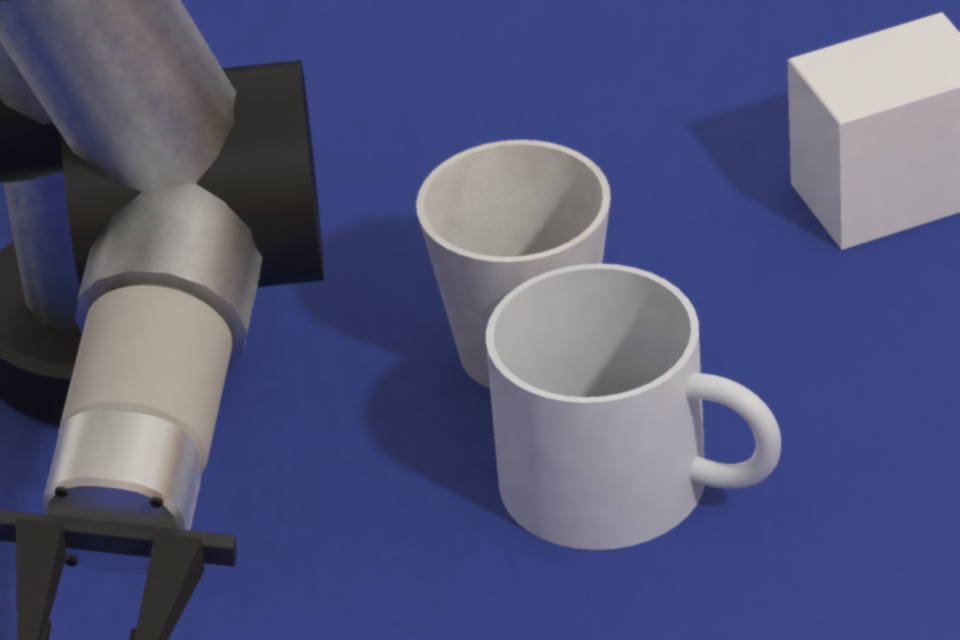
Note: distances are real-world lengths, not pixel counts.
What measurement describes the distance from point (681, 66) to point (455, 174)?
0.20 m

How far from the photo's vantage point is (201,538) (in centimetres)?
145.9

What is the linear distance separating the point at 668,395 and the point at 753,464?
48 millimetres

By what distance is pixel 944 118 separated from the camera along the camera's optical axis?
1.74 meters

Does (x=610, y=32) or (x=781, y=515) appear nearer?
(x=781, y=515)

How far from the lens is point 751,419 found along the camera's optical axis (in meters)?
1.59

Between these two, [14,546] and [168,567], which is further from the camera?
[14,546]

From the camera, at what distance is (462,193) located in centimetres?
170.2

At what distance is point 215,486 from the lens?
1.67 metres

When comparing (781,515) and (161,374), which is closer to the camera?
(161,374)

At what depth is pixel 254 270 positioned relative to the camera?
5.047 feet

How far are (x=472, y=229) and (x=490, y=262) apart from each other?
0.07 m

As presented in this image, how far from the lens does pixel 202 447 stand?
1489 mm

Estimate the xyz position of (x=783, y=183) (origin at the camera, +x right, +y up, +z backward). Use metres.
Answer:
(0.132, 0.059, -1.796)

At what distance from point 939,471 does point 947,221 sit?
15.8 centimetres

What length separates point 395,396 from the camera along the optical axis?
170.7 centimetres

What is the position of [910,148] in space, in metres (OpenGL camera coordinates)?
(0.181, 0.072, -1.738)
